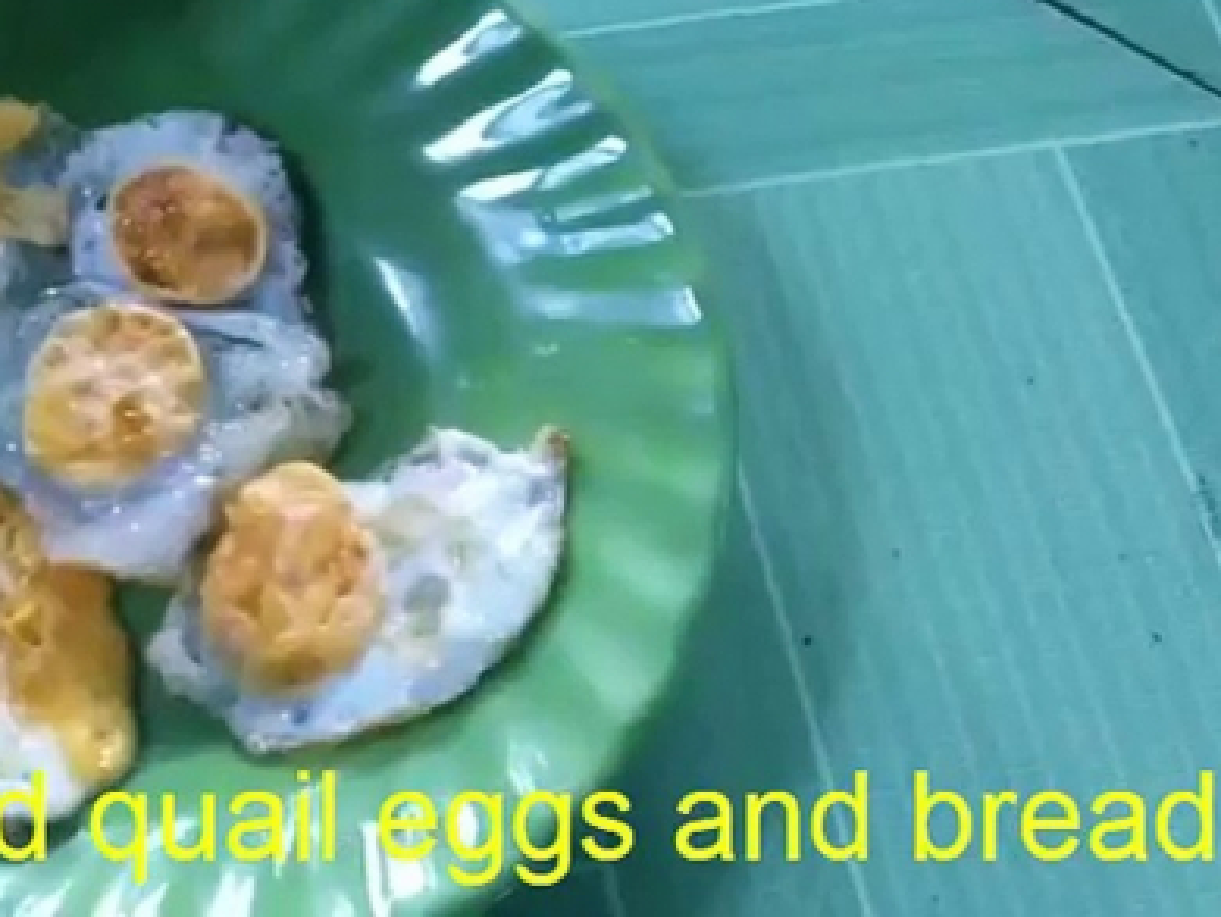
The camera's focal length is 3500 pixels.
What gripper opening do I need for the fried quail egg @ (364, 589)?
1.5 in
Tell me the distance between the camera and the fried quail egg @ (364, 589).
19.5 in
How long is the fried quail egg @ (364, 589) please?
2.5 in
